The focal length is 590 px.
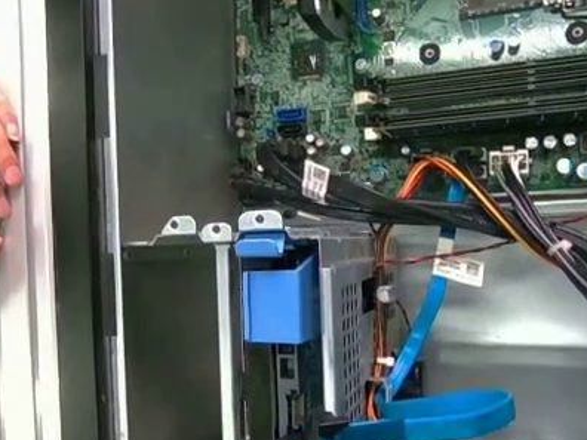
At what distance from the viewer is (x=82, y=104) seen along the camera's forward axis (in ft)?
0.73

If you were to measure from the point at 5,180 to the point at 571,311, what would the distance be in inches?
16.18

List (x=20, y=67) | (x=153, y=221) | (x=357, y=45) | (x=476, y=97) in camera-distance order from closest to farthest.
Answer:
(x=153, y=221), (x=476, y=97), (x=357, y=45), (x=20, y=67)

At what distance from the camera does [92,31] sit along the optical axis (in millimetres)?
228

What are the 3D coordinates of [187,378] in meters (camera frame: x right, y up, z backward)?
(-0.055, -0.083, -0.303)

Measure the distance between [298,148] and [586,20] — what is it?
6.47 inches

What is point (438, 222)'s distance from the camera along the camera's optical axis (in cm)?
27.8

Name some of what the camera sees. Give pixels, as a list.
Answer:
- blue flat cable [439, 417]

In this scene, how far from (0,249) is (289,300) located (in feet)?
1.17

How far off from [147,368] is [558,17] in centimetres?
27.3

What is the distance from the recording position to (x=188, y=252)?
1.039 feet

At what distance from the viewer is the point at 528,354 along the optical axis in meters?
0.33

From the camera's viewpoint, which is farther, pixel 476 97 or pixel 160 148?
pixel 476 97

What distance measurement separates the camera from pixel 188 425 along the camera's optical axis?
0.978ft

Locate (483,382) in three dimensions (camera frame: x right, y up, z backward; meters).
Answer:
(0.110, -0.094, -0.336)

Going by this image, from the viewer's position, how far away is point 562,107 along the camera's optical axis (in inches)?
11.92

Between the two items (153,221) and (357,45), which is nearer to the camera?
(153,221)

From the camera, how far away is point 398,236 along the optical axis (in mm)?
347
